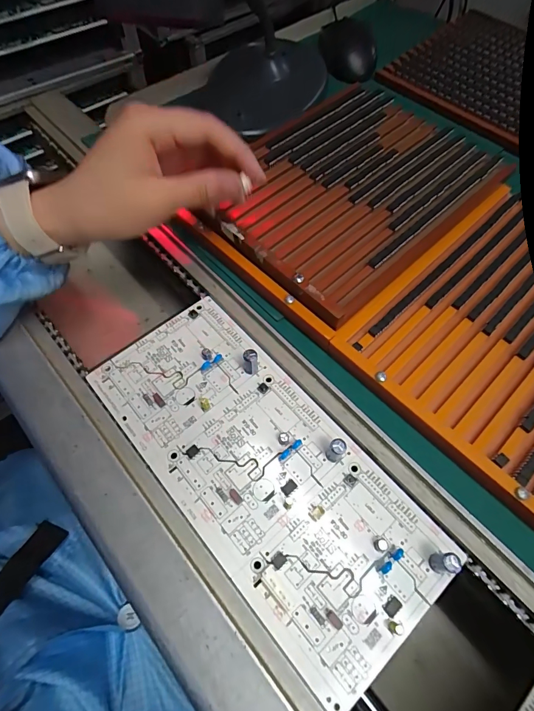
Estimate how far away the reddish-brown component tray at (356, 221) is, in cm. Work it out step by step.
Edge pixels: (448, 127), (300, 303)
Actual size ≈ 19.6 cm
Size in pixels = √((448 − 300)² + (303 − 127)²) = 230 px
Focal length ≈ 380 px
Depth = focal length × actual size / size in pixels = 380 × 19.6 / 230 = 32.4 cm
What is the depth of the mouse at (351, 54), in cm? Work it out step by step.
Edge pixels: (347, 17), (347, 83)
Actual size ≈ 7.9 cm
Size in pixels = 83 − 17 = 66 px
Depth = focal length × actual size / size in pixels = 380 × 7.9 / 66 = 45.5 cm
